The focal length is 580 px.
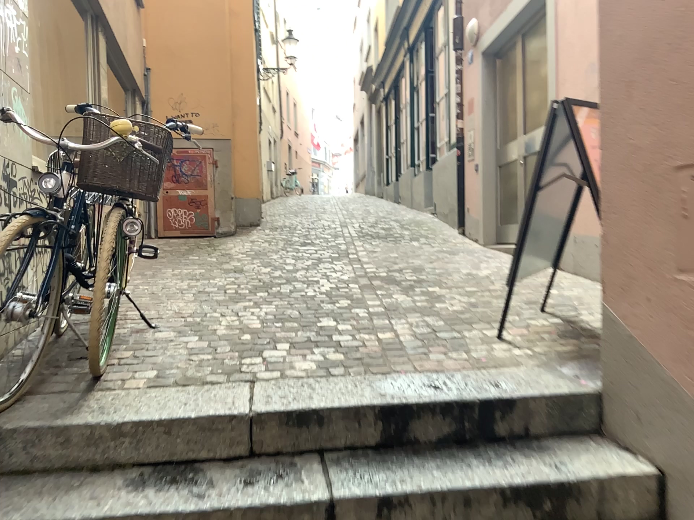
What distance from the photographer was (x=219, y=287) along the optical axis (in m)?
4.19

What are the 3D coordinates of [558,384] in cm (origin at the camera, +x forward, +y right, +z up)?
(220, 82, -47)

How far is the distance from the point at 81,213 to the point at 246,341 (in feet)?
3.15

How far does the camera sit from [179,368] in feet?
7.99

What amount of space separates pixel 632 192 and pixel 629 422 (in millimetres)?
758

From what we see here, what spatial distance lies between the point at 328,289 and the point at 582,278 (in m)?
1.80

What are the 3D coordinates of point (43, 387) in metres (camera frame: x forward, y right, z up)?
(2.24, -1.15, -0.49)

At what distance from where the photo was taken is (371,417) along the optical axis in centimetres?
198

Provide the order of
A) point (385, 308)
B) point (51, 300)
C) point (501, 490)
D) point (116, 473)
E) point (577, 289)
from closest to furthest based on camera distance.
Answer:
point (501, 490)
point (116, 473)
point (51, 300)
point (385, 308)
point (577, 289)

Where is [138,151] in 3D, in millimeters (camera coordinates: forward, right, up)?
(2305, -806, 432)

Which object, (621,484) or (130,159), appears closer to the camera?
(621,484)

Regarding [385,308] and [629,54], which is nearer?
[629,54]

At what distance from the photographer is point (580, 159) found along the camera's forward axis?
8.63ft

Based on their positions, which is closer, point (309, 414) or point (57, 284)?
point (309, 414)

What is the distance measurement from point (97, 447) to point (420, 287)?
2.72 meters

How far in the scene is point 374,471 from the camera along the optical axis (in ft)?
5.92

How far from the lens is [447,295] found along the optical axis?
3910 millimetres

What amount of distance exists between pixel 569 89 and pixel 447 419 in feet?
11.0

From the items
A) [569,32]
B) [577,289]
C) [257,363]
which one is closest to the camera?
[257,363]

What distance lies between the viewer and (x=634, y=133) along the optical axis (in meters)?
1.84

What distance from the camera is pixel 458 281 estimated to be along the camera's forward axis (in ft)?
14.3

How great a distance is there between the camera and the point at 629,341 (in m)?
1.91

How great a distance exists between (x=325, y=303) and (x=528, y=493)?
84.0 inches
